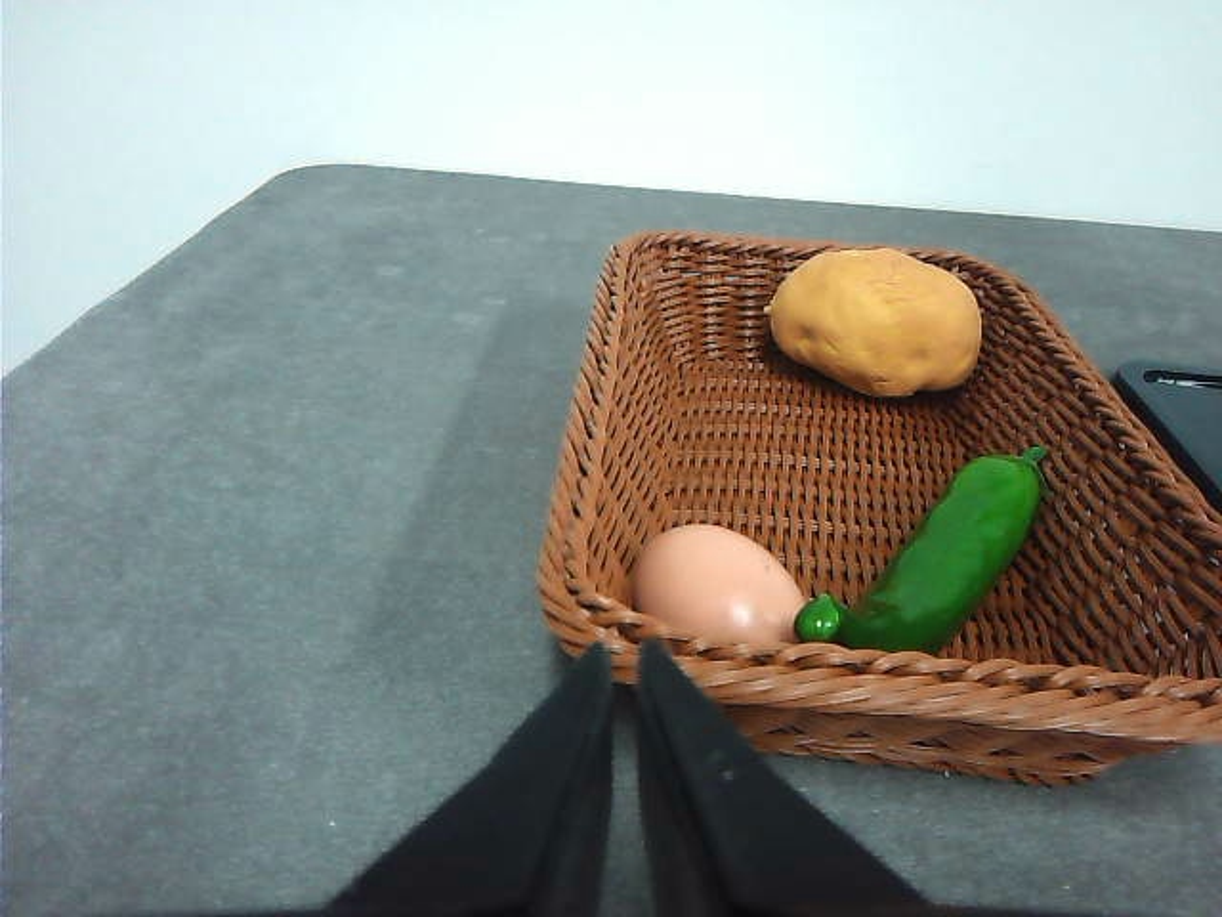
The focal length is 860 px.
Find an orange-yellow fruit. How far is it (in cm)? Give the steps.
Pixel: (877, 319)
Edges: (781, 283), (976, 361)
Span in pixels = sqrt((976 - 781)^2 + (361 - 283)^2) = 210 px
True span: about 9.2 cm
Depth = focal length * true span / span in pixels = 860 * 9.2 / 210 = 37.7 cm
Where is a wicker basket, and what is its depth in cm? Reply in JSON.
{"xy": [631, 383], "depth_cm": 32.8}
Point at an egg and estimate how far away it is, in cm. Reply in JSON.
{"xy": [716, 585], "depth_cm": 24.1}
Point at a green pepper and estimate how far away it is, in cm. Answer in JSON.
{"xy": [946, 554], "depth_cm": 27.3}
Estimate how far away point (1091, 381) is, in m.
0.323
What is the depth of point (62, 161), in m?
0.701
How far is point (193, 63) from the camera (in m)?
0.658
